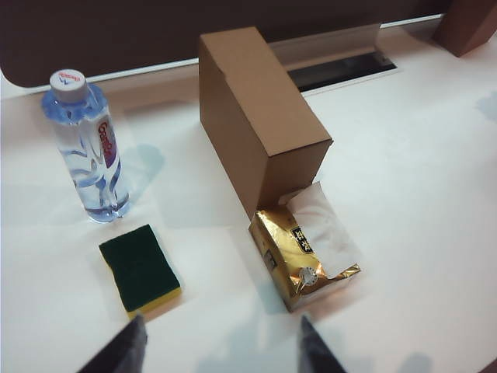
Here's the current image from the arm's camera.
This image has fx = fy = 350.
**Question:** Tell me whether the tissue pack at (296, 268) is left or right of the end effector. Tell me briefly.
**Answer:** To line up with the tissue pack at (296, 268), the gripper must shift right.

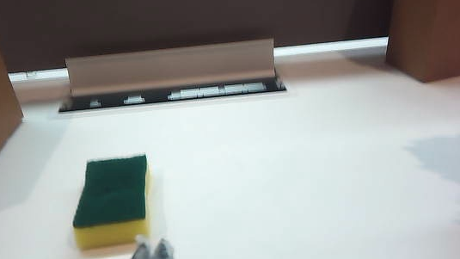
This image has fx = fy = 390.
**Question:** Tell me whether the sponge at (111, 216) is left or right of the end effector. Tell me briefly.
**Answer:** To line up with the sponge at (111, 216), the gripper must shift left.

